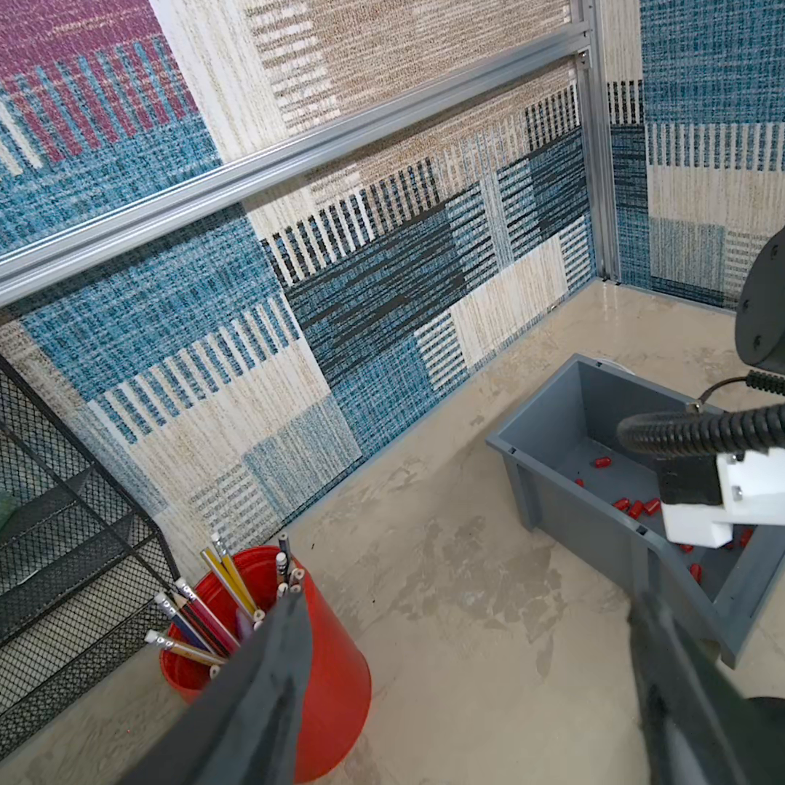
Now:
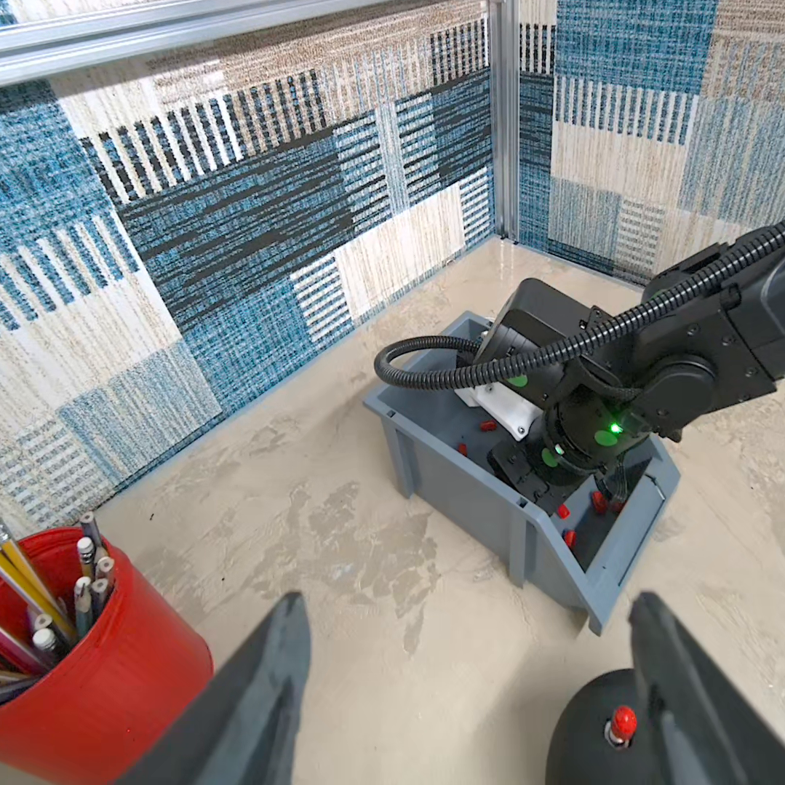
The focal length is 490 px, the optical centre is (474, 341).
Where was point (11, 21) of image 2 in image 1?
[219, 163]
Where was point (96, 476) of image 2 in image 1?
[268, 511]
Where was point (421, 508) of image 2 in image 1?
[544, 540]
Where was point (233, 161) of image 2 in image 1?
[368, 241]
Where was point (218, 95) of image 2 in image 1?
[356, 191]
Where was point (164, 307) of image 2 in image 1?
[318, 367]
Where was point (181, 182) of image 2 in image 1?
[329, 264]
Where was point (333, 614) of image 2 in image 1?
[470, 637]
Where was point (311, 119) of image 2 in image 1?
[427, 198]
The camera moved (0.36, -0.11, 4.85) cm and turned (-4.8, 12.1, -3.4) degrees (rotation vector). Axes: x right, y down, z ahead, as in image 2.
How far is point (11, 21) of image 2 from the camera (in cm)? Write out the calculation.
In image 1: (219, 163)
Lens distortion: small, but non-square pixels can throw off triangulation
Estimated depth ≈ 35.6 cm
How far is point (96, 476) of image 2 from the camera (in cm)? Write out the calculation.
In image 1: (268, 511)
Lens distortion: small, but non-square pixels can throw off triangulation
Estimated depth ≈ 51.7 cm
